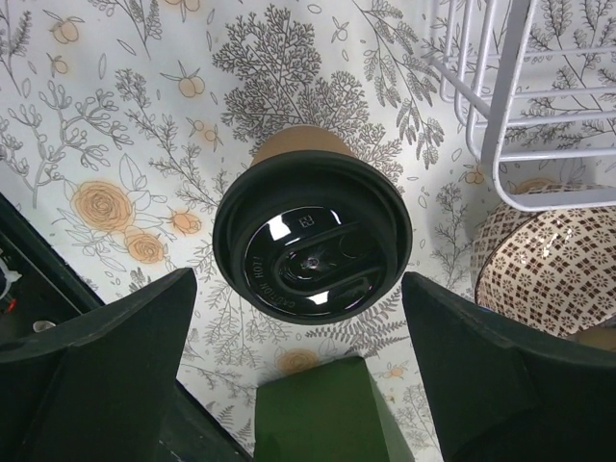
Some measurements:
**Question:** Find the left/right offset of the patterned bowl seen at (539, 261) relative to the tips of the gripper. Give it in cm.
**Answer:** Maybe 18 cm right.

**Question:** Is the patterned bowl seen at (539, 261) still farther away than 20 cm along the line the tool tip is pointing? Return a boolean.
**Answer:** False

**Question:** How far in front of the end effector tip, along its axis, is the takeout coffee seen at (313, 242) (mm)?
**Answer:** Around 14 mm forward.

